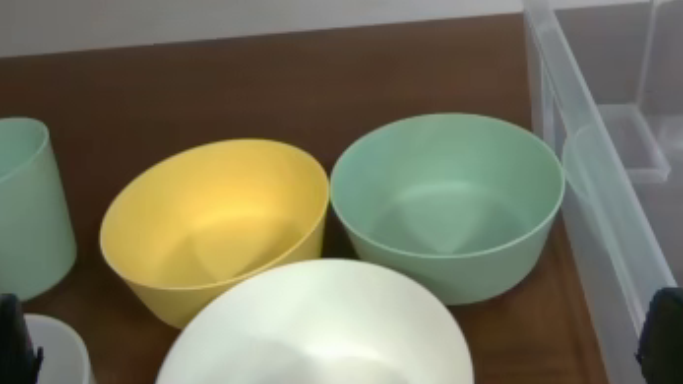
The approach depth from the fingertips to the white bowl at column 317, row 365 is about 13.2 cm.
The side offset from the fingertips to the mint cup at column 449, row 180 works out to 6.3 cm to the right.
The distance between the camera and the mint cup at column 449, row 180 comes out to 38.7 cm.
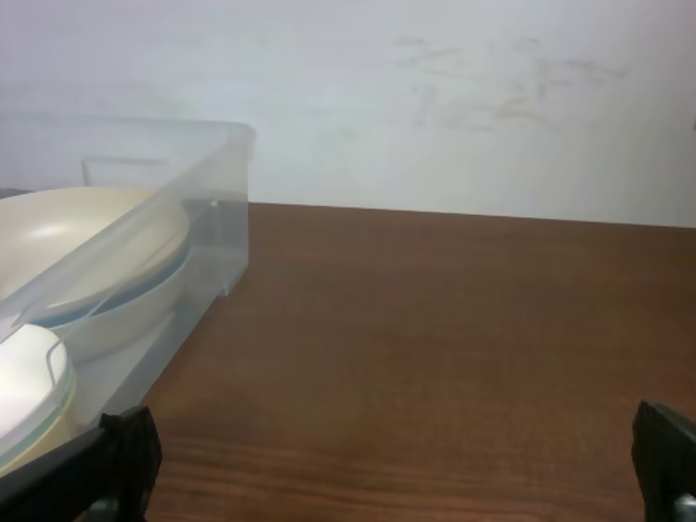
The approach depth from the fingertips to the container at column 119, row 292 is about 17.2 cm.
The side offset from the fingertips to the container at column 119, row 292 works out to 15.9 cm to the left.
